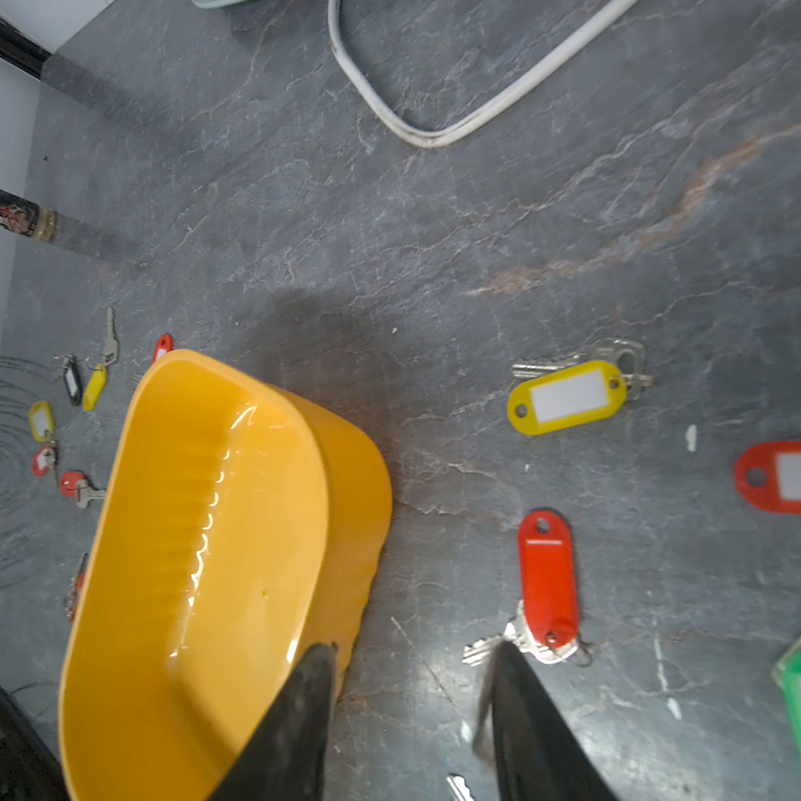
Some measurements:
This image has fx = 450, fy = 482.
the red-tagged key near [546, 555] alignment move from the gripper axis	right: 54 millimeters and down: 49 millimeters
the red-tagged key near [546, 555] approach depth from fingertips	77 millimeters
